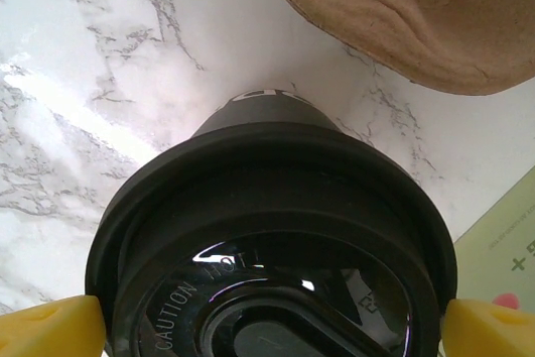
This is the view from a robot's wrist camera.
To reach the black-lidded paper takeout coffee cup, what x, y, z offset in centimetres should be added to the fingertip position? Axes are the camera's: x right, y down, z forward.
[-0.1, -1.5, -1.0]
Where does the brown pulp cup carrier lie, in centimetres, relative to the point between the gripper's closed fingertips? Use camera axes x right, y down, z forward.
[6.4, -8.2, 3.5]
